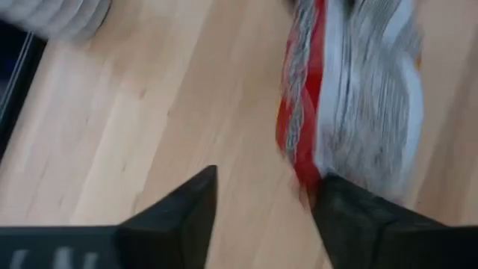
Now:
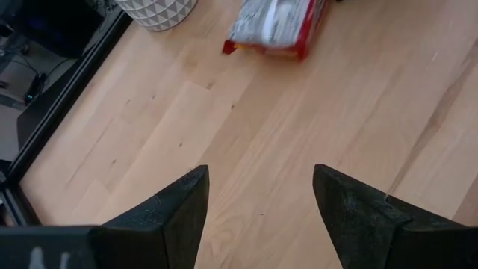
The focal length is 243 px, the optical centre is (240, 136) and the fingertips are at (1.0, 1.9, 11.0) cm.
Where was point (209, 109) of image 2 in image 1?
[146, 121]
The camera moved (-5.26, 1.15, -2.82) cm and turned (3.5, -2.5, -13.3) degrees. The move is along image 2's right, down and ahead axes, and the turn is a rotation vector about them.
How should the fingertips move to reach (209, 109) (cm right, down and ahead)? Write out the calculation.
Match in image 1: (146, 121)
Lens distortion: small
With the camera's turn undone = (146, 121) rotated by (-3.5, 2.5, 13.3) degrees = (162, 116)
Parallax in x = 162 - 209 = -47 px
Pixels from centre = 162 - 240 = -78 px
Depth = (focal length * move right - pixels from centre * move ahead) / parallax = (243 * (-5.26) - (-78) * (-2.82)) / (-47) = (-1278.18 - 219.96) / (-47) = -1498.14 / (-47) = 31.9 cm
Right of the camera = (x - centre x) * depth / focal length = (209 - 240) * 31.9 / 243 = -4.1 cm
Down from the camera = (y - centre y) * depth / focal length = (109 - 136) * 31.9 / 243 = -3.5 cm
From the fingertips = (right, down, depth) - fingertips = (-4.1, -3.5, 31.9) - (1.0, 1.9, 11.0) = (-5.1, -5.4, 20.9) cm
Would the fingertips close on that exact spot? no
